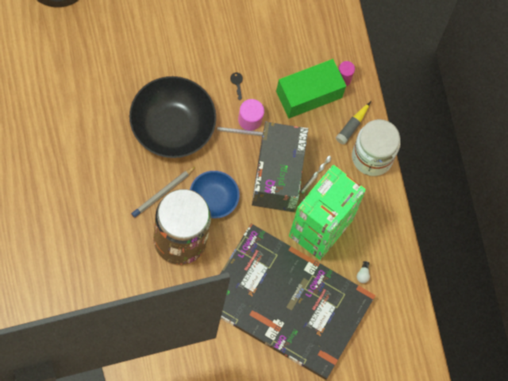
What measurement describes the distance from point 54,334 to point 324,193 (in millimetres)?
562

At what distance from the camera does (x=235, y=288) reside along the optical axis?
10.084 feet

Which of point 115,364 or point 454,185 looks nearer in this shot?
point 115,364

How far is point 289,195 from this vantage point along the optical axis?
10.046 ft

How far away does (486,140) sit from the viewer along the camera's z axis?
12.751 ft

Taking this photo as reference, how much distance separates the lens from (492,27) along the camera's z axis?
3.700 metres

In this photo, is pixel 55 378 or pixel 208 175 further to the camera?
pixel 208 175

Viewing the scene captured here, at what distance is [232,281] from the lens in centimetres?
307.7

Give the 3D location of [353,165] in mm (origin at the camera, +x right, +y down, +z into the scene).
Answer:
(163, -41, 3170)

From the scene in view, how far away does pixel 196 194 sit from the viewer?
298.2 centimetres

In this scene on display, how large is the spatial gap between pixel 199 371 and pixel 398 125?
1.228 meters

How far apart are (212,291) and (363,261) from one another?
1.736 ft

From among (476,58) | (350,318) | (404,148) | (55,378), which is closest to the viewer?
(55,378)

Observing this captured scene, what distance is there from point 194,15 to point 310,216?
0.461m

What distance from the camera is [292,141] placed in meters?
3.091

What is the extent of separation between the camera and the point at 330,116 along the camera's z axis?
3.194 metres

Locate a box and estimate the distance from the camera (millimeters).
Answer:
(326,212), 2975 millimeters

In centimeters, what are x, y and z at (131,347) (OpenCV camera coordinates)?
(-17.9, 22.8, 281.4)
